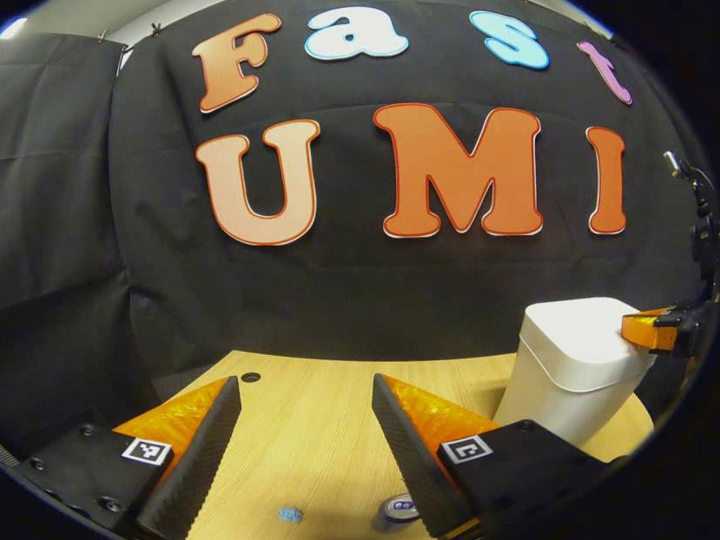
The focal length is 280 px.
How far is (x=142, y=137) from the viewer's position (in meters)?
0.465

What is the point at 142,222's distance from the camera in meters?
0.511

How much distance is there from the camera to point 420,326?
62.6cm

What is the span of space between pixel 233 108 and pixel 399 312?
2.167ft

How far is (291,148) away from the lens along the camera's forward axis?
1.682ft

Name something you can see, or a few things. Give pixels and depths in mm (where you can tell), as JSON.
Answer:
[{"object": "blue pop can", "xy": [398, 508]}, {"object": "wooden table", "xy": [307, 454], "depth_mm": 364}, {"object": "white garbage bin", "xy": [571, 371]}, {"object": "small blue crumpled paper", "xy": [291, 514]}]

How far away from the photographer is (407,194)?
52.4 centimetres

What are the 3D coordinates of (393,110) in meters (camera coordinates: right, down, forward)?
(0.082, -0.352, 0.466)

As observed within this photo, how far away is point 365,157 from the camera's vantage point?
509 mm

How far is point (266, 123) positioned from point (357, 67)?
0.249 metres

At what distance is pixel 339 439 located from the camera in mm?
410

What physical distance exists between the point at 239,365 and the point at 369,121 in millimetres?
708

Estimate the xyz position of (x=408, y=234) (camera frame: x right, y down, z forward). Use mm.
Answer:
(100, -79, 552)

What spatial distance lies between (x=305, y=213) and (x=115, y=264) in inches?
19.31

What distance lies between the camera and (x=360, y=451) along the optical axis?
38.2 centimetres
